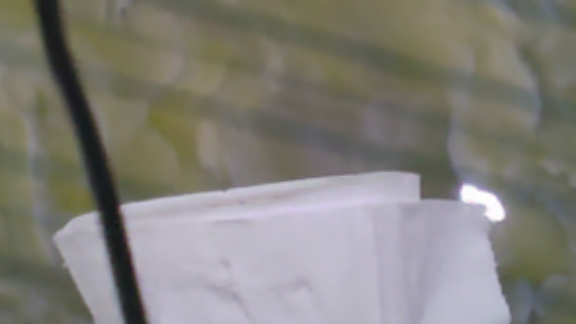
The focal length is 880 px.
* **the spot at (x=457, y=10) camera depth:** 0.374m
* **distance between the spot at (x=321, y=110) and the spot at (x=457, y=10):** 0.074m
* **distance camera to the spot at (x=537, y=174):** 0.376m
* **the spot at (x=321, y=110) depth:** 0.365m
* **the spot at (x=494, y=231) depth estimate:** 0.374m
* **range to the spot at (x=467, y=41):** 0.375m
